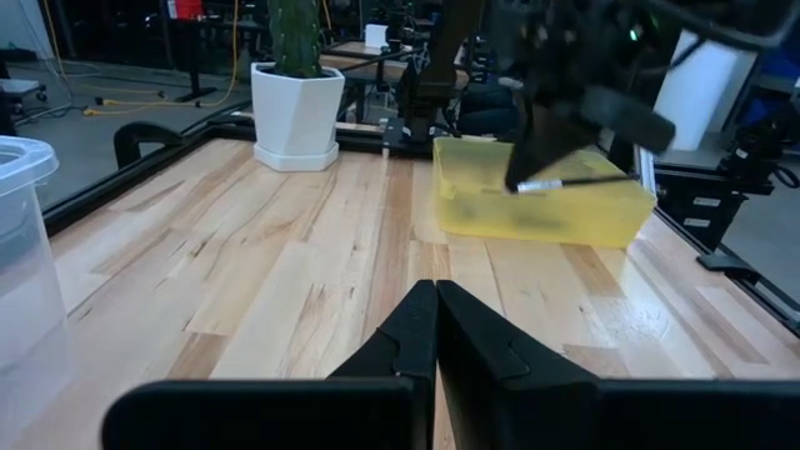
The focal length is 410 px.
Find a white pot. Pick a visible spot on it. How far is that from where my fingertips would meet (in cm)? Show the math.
Where the fingertips would meet: at (440, 300), depth ≈ 11.0 cm
White pot: at (295, 104), depth ≈ 55.9 cm
Ahead = object depth - fingertip depth = 55.9 - 11.0 = 44.9 cm
Right of the fingertips ≈ -15.8 cm
Down from the fingertips ≈ -19.2 cm
Distance = √(ahead² + right² + down²) = √(44.9² + (-15.8)² + (-19.2)²) = 51.3 cm
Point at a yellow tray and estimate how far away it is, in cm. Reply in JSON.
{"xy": [595, 214], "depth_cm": 47.2}
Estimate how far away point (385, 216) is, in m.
0.51
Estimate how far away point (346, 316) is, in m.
0.34
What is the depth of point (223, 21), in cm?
366.0
